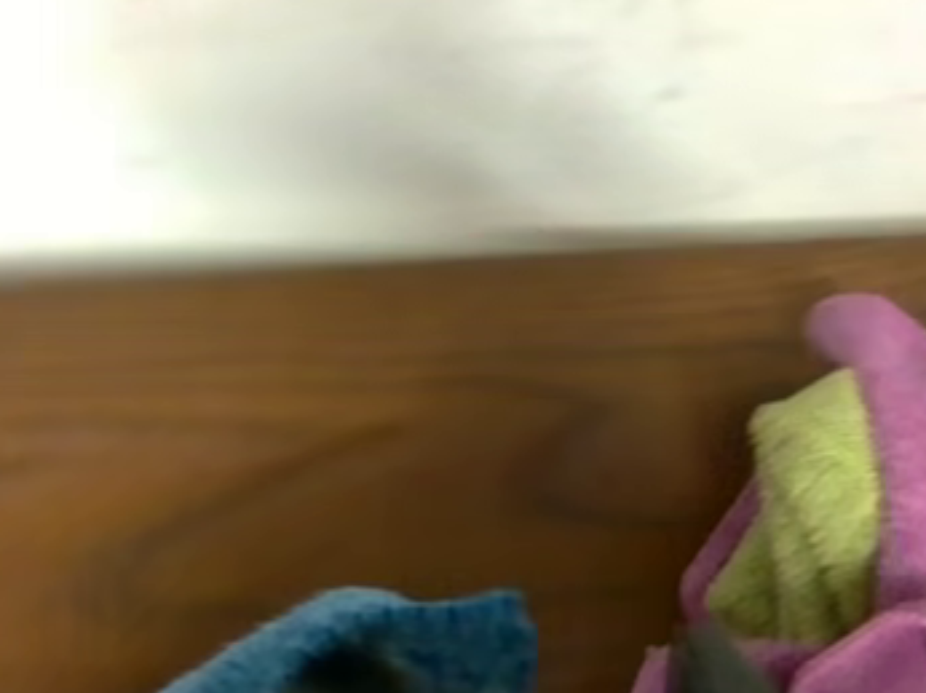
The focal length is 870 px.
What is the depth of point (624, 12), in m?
0.285
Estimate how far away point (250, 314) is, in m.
0.305
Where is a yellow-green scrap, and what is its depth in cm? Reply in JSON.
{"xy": [820, 520], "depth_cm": 23.4}
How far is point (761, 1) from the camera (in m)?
0.294
